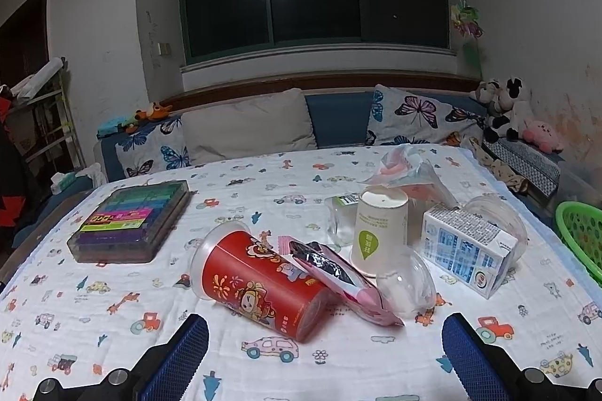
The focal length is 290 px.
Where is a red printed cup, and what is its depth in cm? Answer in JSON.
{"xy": [262, 287], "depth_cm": 23.8}
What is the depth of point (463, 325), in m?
0.095
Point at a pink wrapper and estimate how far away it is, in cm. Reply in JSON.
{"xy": [340, 286], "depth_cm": 23.3}
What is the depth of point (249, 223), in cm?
44.0
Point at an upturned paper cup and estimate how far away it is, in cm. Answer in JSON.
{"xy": [378, 230], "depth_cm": 29.1}
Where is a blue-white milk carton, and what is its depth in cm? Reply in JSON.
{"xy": [466, 251], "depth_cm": 27.9}
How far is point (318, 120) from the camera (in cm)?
131.6
